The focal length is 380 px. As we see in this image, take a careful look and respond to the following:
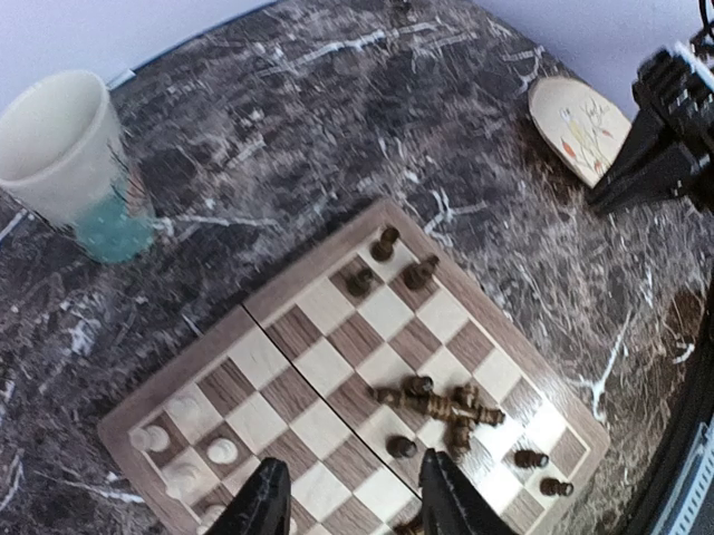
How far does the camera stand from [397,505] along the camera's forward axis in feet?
0.716

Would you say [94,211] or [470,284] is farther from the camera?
[470,284]

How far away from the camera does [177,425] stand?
221 millimetres

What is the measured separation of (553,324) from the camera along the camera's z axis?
0.308m

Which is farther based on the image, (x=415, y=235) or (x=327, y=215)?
(x=327, y=215)

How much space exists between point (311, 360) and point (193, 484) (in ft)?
0.382

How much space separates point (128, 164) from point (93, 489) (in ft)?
0.799

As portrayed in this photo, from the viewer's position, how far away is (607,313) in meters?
0.319

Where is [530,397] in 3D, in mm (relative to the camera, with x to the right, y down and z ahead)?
(138, 97, 256)

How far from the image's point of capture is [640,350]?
0.309m

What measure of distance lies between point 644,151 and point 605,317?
0.199 m

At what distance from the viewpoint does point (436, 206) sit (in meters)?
0.337

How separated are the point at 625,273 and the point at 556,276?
105mm

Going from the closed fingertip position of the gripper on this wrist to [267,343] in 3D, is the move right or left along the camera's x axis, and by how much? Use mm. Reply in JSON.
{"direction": "left", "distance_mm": 56}

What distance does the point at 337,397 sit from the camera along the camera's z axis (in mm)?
242

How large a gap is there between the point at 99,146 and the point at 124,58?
296mm

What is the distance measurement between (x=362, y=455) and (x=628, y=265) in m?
0.346

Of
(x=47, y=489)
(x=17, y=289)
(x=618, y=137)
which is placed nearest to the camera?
(x=47, y=489)

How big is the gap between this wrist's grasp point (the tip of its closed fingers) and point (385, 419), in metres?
0.156

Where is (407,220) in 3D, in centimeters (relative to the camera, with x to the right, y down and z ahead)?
(4.7, -3.9, 29.9)

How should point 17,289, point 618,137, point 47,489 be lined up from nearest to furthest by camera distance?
1. point 47,489
2. point 17,289
3. point 618,137

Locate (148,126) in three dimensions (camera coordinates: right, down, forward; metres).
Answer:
(-0.203, -0.145, 0.336)

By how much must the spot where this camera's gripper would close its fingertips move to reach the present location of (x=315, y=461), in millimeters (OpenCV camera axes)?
(-23, 70, 132)

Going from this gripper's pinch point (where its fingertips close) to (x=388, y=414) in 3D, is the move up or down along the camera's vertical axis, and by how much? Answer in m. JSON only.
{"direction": "down", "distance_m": 0.042}

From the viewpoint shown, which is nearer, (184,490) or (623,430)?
(184,490)

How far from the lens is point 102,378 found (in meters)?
0.246

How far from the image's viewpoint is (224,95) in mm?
360
